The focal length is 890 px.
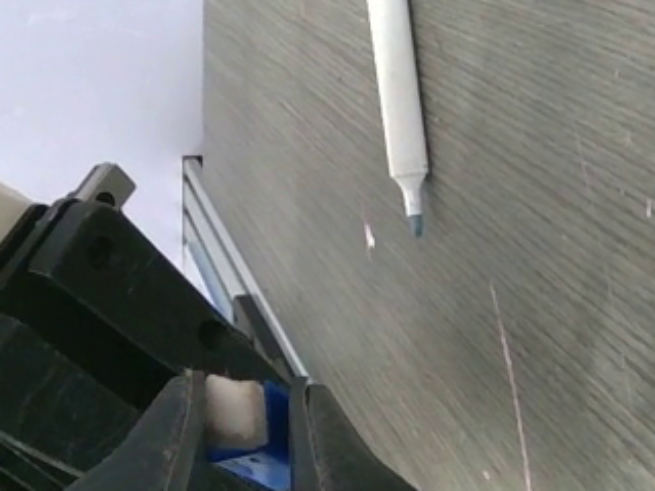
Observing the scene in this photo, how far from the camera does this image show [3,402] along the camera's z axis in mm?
188

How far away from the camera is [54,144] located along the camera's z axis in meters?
0.683

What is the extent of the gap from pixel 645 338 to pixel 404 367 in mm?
139

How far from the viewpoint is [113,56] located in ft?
2.203

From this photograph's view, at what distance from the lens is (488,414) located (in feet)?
0.885

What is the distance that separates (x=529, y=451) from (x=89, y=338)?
125 millimetres

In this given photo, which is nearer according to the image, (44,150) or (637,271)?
(637,271)

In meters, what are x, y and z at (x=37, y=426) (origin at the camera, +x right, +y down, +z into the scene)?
(-0.065, 0.040, 0.192)

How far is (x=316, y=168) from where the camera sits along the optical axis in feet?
1.336

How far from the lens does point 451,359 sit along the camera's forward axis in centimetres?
29.1

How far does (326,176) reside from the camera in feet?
1.283

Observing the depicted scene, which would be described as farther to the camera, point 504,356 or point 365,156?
point 365,156

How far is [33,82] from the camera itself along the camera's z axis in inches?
25.90

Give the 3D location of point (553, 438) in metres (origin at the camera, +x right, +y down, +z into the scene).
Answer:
(0.059, 0.051, 0.236)

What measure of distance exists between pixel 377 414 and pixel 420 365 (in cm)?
4.9

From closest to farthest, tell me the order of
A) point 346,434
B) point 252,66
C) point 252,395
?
1. point 346,434
2. point 252,395
3. point 252,66

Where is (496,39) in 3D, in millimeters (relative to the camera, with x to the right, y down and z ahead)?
(45, -56, 248)

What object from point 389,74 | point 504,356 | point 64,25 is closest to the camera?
point 504,356

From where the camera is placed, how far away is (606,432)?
214 millimetres

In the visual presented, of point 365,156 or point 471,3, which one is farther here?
point 365,156

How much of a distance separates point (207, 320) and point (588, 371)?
0.308 feet

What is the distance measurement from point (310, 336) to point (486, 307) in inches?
7.02

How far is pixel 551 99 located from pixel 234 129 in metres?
0.341
